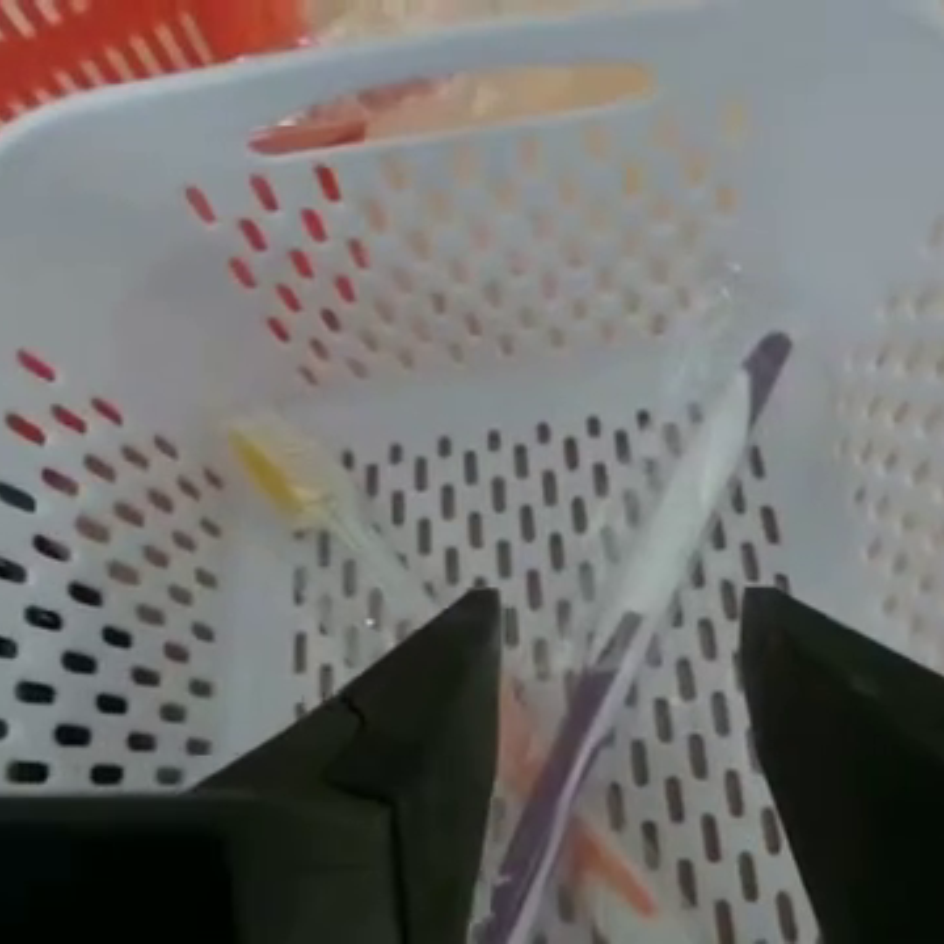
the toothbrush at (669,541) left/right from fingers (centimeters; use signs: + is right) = 1.6
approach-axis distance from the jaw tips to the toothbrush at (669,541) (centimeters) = 6.2
